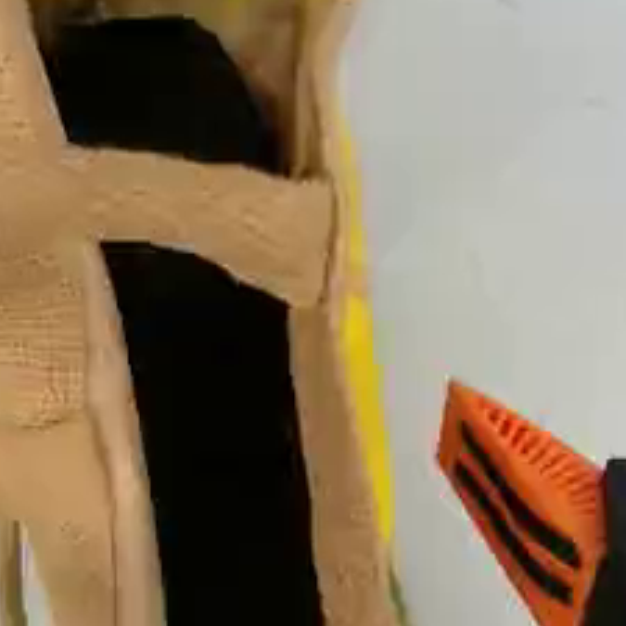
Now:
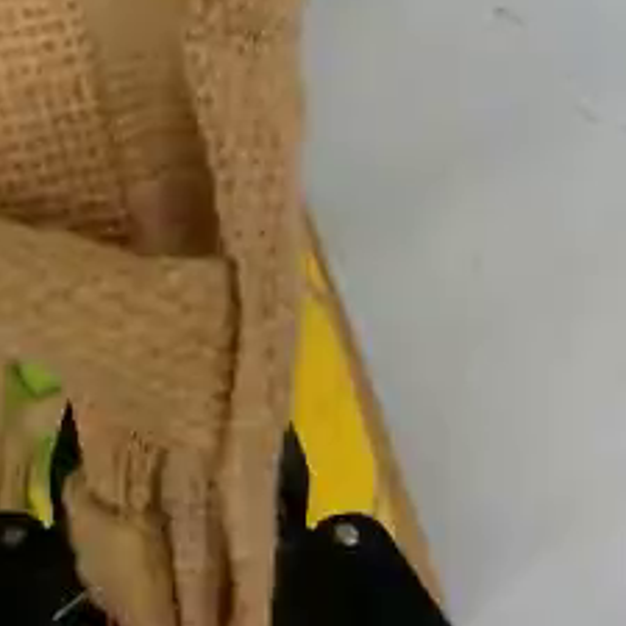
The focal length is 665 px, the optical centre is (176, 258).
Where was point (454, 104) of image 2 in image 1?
[465, 98]
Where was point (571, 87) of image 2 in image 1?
[586, 80]
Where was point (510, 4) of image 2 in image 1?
out of view
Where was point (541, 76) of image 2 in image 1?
[555, 69]
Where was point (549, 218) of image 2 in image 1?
[563, 216]
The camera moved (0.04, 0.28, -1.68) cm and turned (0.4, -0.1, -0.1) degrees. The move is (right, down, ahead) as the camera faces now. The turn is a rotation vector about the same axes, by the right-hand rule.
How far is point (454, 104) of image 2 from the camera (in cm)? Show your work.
In image 1: (465, 98)
Lens distortion: small
Without the rotation = (465, 98) rotated by (-0.4, 0.1, 0.1) degrees = (466, 103)
Disparity in x = 466 - 454 = 12 px
Pixels from centre = 466 - 176 = 290 px
Depth = (focal length * move right - pixels from centre * move ahead) / disparity = (665 * 0.04 - 290 * (-1.68)) / 12 = (26.6 - (-487.2)) / 12 = 513.8 / 12 = 42.8 cm
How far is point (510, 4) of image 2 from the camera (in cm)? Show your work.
In image 1: out of view, so can't triangulate
Depth: about 42.0 cm
